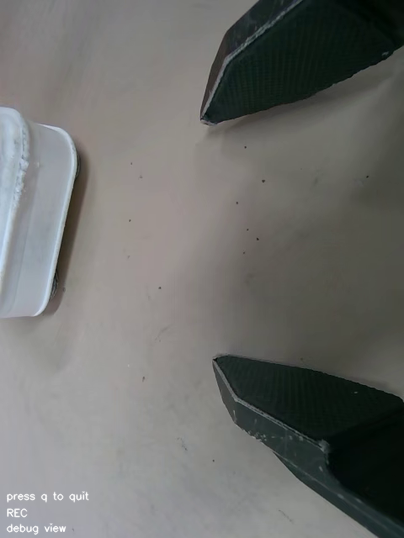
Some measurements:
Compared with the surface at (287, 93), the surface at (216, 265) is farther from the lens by 3 centimeters.
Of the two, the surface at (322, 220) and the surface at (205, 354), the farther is the surface at (205, 354).
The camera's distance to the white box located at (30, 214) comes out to 13 centimeters.
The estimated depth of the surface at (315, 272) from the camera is 9 centimeters.
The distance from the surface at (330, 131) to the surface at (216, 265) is 5 centimeters.
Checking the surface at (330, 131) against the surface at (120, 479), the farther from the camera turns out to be the surface at (120, 479).
